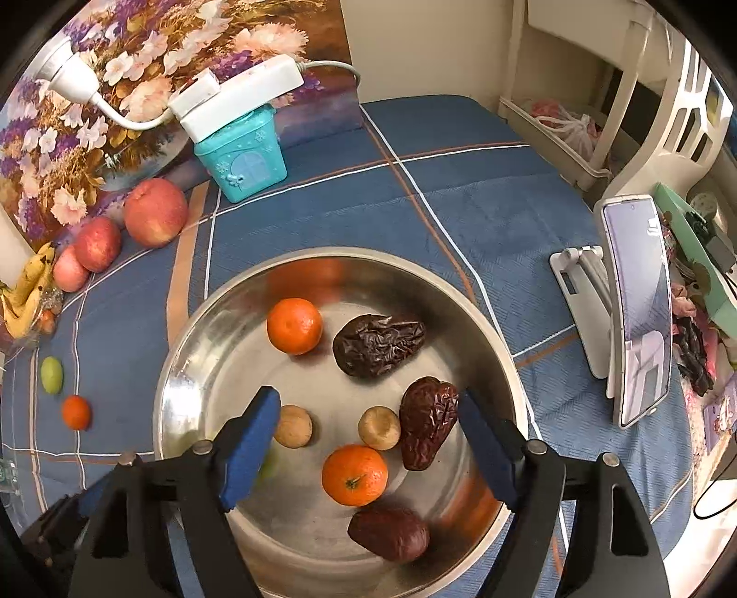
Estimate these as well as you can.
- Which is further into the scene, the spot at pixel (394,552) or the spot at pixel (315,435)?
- The spot at pixel (315,435).
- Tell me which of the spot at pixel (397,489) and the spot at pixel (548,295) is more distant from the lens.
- The spot at pixel (548,295).
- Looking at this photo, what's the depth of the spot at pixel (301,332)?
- 6.5 inches.
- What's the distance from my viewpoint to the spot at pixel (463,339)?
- 6.3 inches.
